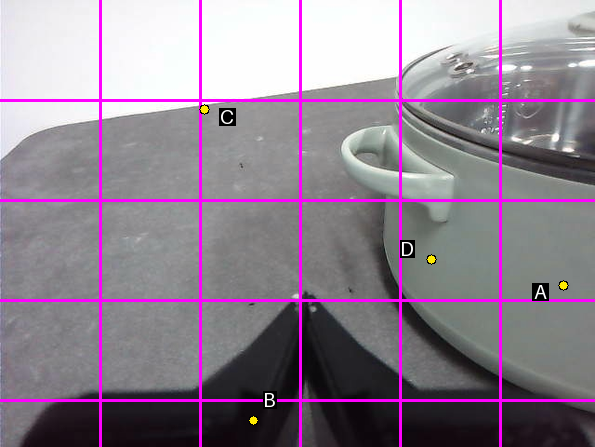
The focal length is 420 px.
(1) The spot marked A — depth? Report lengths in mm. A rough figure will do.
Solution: That's 173 mm.
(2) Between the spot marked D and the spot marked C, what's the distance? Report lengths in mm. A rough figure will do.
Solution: They're about 589 mm apart.
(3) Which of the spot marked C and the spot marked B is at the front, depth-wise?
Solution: Going with the spot marked B.
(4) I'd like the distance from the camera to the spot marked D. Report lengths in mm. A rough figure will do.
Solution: It's roughly 225 mm from the lens.
